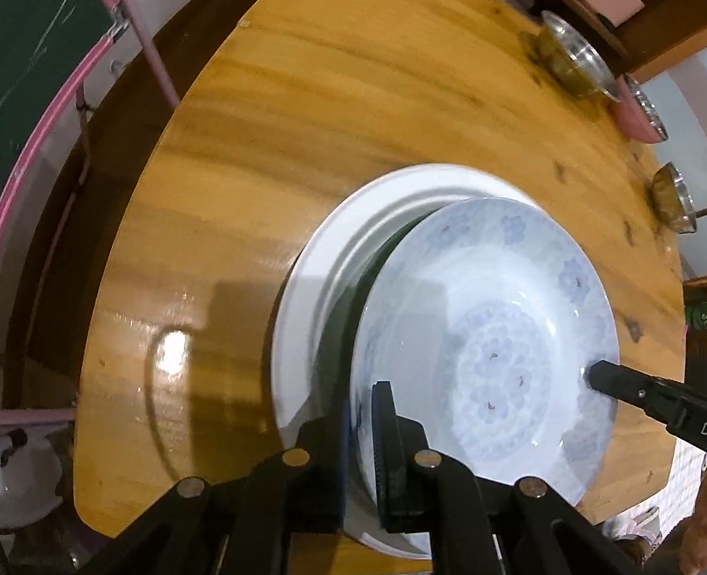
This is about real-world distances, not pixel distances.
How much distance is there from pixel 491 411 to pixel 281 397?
10.5 cm

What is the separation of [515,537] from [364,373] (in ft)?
0.241

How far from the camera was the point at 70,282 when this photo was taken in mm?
649

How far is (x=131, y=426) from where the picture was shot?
0.406ft

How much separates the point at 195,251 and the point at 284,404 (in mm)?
83

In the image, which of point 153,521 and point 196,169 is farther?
point 196,169

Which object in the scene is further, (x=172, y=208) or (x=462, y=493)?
(x=172, y=208)

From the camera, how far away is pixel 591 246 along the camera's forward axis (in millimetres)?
252

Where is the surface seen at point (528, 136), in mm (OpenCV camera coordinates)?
(154, -136, 251)

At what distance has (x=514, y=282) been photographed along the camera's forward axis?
6.70 inches

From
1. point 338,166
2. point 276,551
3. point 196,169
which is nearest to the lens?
point 276,551

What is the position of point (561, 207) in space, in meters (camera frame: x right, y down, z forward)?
(0.177, -0.071, 0.245)

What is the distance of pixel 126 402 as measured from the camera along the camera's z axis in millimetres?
125

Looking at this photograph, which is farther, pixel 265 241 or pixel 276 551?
pixel 265 241

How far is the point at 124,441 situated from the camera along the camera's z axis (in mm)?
121

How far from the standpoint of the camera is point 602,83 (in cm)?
31.0

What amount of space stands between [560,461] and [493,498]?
13.5 cm

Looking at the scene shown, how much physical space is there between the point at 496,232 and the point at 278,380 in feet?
0.414

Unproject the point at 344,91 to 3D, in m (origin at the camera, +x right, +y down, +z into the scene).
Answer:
(-0.006, -0.128, 0.196)

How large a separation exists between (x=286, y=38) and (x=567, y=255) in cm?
23.5

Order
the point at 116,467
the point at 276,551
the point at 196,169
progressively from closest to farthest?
1. the point at 276,551
2. the point at 116,467
3. the point at 196,169

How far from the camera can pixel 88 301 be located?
0.664 metres

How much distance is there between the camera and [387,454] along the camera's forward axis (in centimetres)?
8.0
